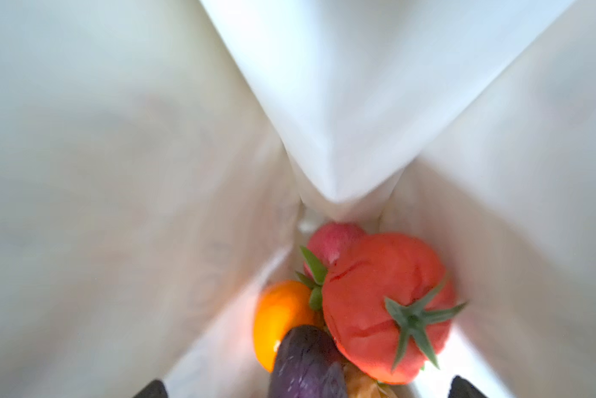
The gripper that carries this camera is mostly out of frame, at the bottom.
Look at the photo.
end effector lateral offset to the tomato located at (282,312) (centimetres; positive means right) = -1.5
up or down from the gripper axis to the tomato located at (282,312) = down
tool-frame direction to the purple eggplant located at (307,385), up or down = down
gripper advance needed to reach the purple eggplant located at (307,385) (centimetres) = 3.4
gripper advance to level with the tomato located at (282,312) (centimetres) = 8.3
